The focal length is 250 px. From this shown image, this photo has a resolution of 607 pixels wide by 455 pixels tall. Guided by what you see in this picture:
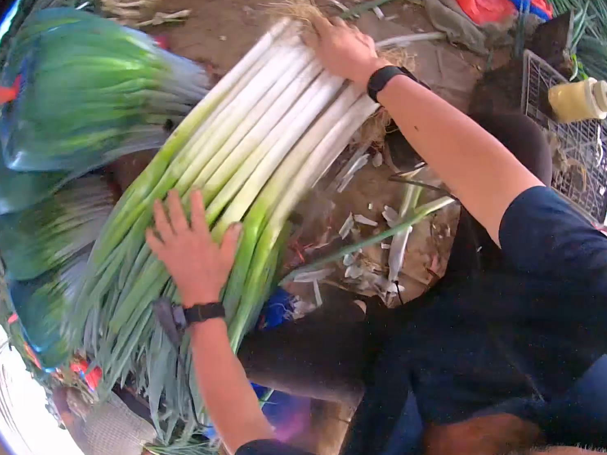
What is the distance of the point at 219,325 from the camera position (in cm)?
32.4

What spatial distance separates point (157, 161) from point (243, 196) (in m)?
0.181

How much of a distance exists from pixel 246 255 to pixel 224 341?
13.4 cm

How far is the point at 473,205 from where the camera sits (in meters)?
0.235

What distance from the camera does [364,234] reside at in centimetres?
76.4

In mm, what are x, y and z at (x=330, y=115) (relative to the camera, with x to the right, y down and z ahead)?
(40, -174, 360)

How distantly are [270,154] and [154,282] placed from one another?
0.279 m

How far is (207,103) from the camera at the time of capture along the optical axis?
363 mm

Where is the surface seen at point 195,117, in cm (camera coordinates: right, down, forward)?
(-18.5, -18.3, 36.6)

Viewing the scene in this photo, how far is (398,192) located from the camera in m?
0.714

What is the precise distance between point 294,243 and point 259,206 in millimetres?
441

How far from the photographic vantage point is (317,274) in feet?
2.657

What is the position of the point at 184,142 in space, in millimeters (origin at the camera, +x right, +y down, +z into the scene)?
(-202, -141, 368)

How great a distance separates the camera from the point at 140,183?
37.5cm

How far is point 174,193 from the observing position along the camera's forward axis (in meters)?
0.365

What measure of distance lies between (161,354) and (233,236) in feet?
0.891

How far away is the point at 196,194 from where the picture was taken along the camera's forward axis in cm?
35.7
